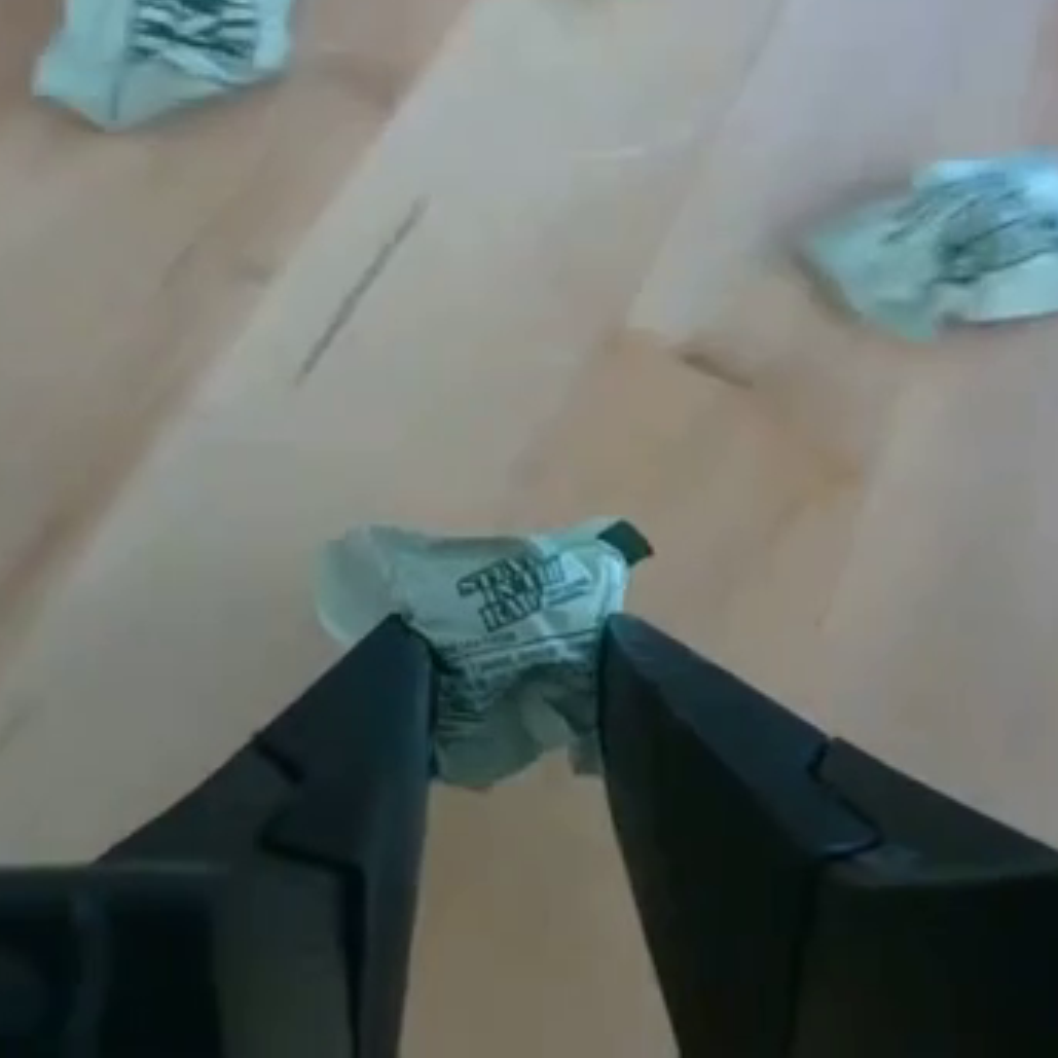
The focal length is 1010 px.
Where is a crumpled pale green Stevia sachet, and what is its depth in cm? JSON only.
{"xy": [491, 643], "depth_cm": 10.1}
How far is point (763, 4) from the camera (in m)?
0.174
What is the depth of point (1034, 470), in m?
0.150
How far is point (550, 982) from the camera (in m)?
0.116
